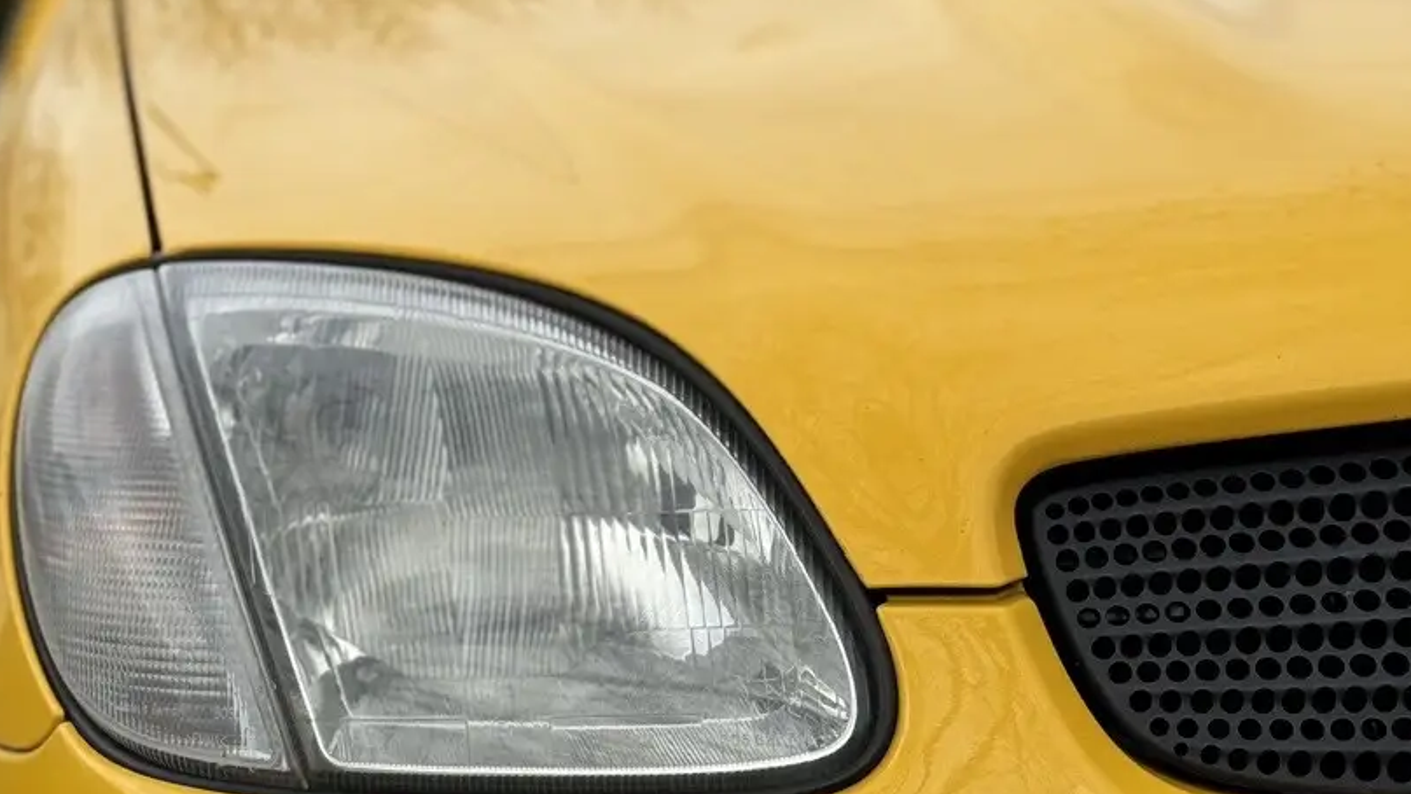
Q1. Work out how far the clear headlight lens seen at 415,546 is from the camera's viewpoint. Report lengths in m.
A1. 2.040m

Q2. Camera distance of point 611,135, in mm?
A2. 2135mm

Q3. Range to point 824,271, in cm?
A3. 203.5cm

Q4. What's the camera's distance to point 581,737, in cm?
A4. 198.1cm

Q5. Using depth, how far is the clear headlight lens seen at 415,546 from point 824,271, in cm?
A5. 22.7cm

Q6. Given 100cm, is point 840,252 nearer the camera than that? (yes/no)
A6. no

